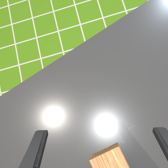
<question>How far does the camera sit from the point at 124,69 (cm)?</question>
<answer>26.6 cm</answer>
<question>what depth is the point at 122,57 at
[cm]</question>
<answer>27.1 cm</answer>
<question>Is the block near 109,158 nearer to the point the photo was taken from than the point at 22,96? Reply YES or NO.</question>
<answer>YES</answer>
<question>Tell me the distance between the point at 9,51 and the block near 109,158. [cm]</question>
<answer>24.5 cm</answer>
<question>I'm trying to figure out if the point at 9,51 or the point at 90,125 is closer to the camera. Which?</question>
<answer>The point at 90,125</answer>
